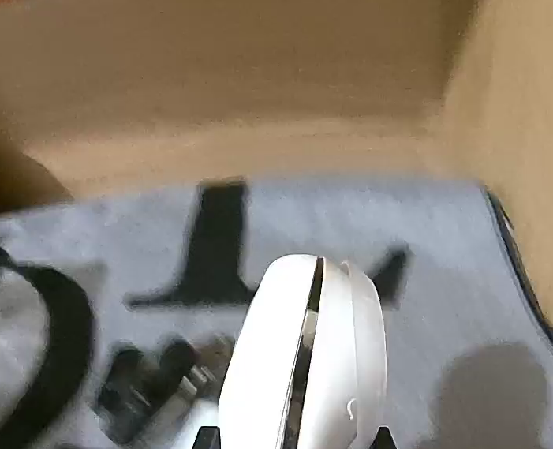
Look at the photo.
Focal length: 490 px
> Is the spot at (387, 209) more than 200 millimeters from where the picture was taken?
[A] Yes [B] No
A
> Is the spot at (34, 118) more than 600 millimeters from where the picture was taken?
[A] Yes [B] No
B
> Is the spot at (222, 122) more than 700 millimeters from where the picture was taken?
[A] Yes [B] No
B
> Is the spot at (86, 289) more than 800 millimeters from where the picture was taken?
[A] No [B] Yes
A
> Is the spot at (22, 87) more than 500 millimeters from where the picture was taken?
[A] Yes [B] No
B
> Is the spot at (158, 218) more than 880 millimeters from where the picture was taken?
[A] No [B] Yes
A
